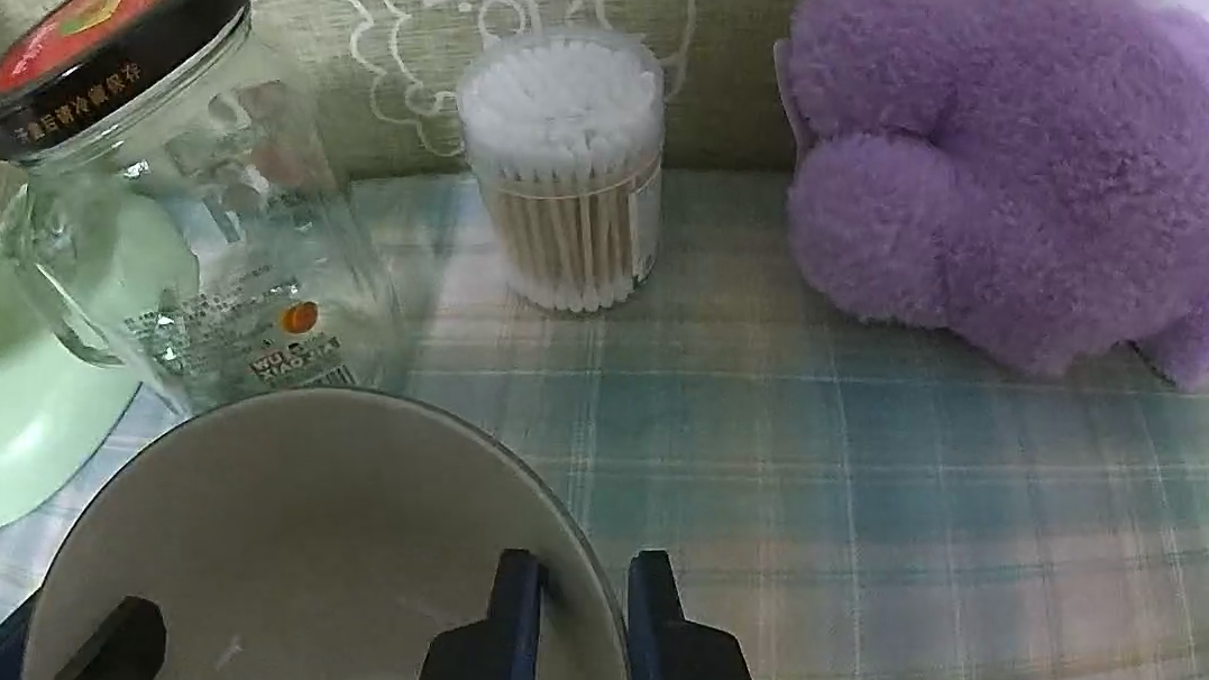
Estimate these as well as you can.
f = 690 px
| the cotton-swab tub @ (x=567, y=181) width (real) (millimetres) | 51 |
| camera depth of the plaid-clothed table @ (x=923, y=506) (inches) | 7.0 |
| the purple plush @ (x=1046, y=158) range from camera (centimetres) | 15.2 |
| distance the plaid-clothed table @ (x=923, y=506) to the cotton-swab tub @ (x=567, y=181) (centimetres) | 13.2 |
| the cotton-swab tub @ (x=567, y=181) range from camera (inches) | 6.7 |
